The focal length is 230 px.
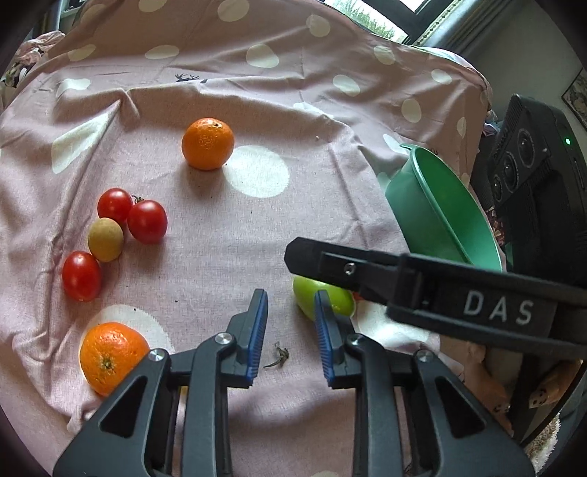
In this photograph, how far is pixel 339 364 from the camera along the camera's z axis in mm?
70

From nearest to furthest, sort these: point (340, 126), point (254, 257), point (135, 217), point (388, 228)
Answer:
point (135, 217), point (254, 257), point (388, 228), point (340, 126)

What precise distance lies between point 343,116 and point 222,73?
0.225 meters

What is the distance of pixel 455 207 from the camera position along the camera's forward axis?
0.291m

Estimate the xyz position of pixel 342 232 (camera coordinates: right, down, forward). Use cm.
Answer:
(4.3, -0.7, 20.2)

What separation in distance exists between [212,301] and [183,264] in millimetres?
32

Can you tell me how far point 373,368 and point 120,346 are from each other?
0.351ft

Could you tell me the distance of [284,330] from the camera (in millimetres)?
145

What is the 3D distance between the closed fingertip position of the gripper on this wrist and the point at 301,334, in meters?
0.036

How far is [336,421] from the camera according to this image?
0.102 meters

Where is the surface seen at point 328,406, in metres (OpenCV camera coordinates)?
(0.019, 0.092, 0.099)

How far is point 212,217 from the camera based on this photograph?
16.5 cm

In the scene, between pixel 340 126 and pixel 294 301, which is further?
pixel 340 126

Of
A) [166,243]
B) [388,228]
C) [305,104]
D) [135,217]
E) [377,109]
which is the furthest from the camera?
[377,109]

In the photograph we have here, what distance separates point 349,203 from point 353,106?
0.319 m

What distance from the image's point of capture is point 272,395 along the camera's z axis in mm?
102

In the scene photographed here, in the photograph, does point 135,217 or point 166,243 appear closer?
point 135,217

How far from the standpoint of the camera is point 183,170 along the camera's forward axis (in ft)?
0.568

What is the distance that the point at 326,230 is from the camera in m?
0.201

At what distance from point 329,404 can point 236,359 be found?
0.225 feet

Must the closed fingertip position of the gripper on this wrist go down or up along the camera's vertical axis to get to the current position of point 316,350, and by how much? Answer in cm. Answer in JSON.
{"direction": "down", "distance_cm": 4.3}

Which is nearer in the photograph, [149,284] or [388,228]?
[149,284]

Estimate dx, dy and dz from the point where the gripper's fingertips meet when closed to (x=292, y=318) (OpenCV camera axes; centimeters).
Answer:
(-0.1, 2.0, 2.1)

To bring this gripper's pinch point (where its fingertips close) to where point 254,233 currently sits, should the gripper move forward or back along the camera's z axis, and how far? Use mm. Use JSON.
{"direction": "forward", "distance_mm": 43}

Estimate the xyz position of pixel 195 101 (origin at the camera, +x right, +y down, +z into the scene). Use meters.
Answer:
(-0.104, -0.146, 0.188)

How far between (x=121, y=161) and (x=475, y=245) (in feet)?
1.496

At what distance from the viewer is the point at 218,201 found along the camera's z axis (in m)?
0.174
